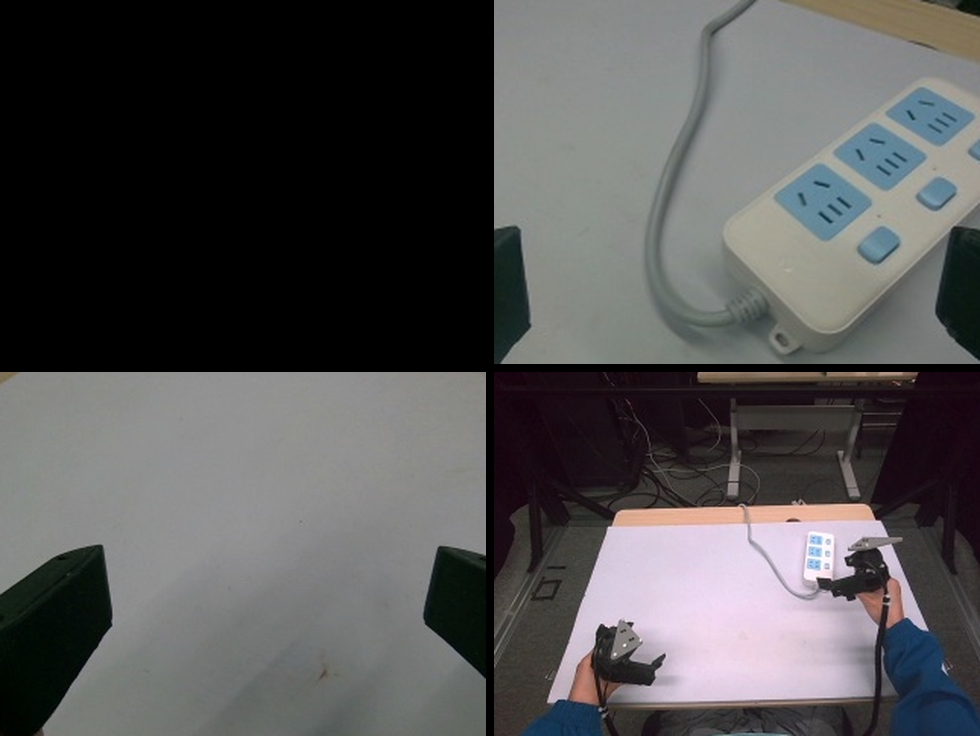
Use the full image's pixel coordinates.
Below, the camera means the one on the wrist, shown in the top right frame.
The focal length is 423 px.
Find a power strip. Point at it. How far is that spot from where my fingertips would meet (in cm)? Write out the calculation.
Where the fingertips would meet: at (726, 239), depth ≈ 11.2 cm
Power strip: at (883, 209), depth ≈ 19.5 cm
Forward = object depth - fingertip depth = 19.5 - 11.2 = 8.3 cm
Right of the fingertips ≈ 8.0 cm
Down from the fingertips ≈ -0.9 cm
Distance = √(forward² + right² + down²) = √(8.3² + 8.0² + (-0.9)²) = 11.6 cm
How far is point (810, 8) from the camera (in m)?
0.355
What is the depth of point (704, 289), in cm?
21.3
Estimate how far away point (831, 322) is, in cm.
16.9
